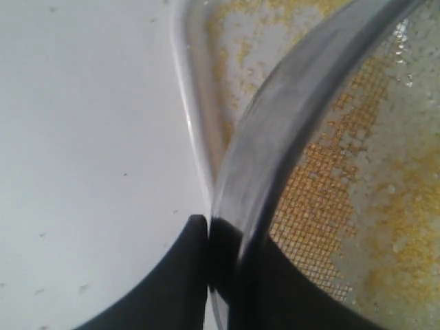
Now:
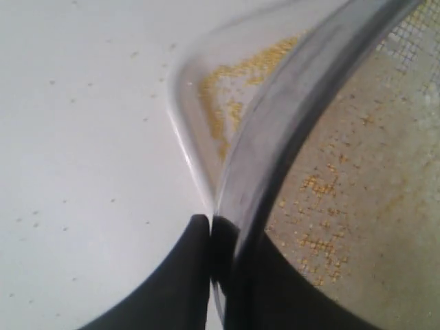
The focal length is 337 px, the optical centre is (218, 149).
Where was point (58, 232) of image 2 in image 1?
[15, 189]
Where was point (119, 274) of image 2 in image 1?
[86, 242]
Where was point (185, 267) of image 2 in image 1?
on the gripper
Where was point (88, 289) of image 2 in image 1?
[47, 258]
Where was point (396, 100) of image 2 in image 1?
[424, 52]
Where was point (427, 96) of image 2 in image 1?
out of view
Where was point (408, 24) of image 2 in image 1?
out of view
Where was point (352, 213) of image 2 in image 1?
[371, 166]
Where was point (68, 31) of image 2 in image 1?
out of view
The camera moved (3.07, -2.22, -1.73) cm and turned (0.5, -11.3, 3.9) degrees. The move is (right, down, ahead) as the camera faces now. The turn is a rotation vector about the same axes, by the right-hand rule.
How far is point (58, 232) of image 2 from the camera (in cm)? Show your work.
Same point in image 1: (15, 189)
Lens distortion: small
Without the rotation = (15, 189) rotated by (-0.5, 11.3, -3.9) degrees = (100, 199)
Disparity in x = 100 - 58 = 42 px
Pixels from centre = 100 - 218 = -118 px
Depth = (focal length × move right - pixels from centre × move ahead) / disparity = (337 × 3.07 - (-118) × (-1.73)) / 42 = (1034.59 - 204.14) / 42 = 830.45 / 42 = 19.8 cm
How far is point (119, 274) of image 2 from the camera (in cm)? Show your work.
Same point in image 1: (86, 242)
Lens distortion: small
Without the rotation = (86, 242) rotated by (-0.5, 11.3, -3.9) degrees = (164, 246)
Disparity in x = 164 - 119 = 45 px
Pixels from centre = 164 - 218 = -54 px
Depth = (focal length × move right - pixels from centre × move ahead) / disparity = (337 × 3.07 - (-54) × (-1.73)) / 45 = (1034.59 - 93.42) / 45 = 941.17 / 45 = 20.9 cm
